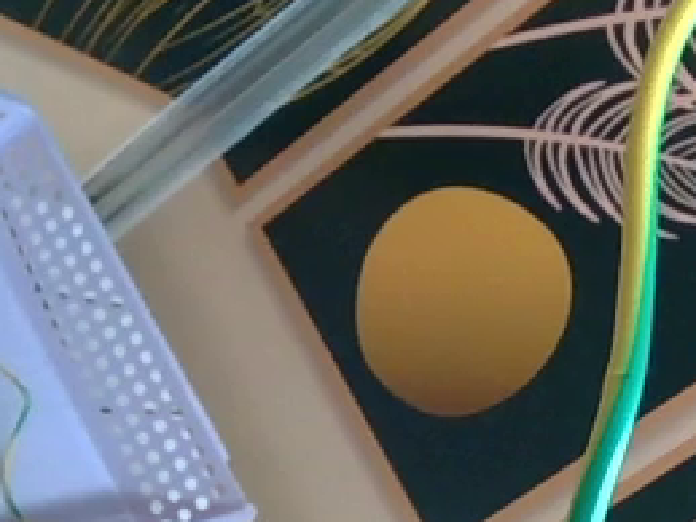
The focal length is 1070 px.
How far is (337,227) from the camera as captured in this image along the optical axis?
88.6 cm

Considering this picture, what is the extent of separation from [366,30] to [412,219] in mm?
163

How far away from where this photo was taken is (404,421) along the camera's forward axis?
829mm

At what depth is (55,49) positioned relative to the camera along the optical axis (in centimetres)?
82.1

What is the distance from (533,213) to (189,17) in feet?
0.986

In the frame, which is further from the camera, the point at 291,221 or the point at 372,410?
the point at 291,221

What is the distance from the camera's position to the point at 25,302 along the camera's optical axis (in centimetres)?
77.5

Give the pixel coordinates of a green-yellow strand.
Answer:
(619, 372)

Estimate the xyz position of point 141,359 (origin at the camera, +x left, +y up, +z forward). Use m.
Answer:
(0.134, -0.066, 0.734)

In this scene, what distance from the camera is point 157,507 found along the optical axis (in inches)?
28.21

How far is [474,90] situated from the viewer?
844 mm

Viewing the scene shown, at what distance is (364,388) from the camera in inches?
33.48

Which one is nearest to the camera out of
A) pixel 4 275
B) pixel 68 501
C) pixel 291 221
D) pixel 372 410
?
pixel 68 501

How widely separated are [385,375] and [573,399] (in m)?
0.156

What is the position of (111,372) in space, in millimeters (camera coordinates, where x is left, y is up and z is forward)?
(155, -76, 744)

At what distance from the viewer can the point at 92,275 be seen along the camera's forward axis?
2.485 ft

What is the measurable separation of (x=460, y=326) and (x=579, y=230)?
0.118 metres

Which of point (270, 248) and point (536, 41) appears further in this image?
point (270, 248)
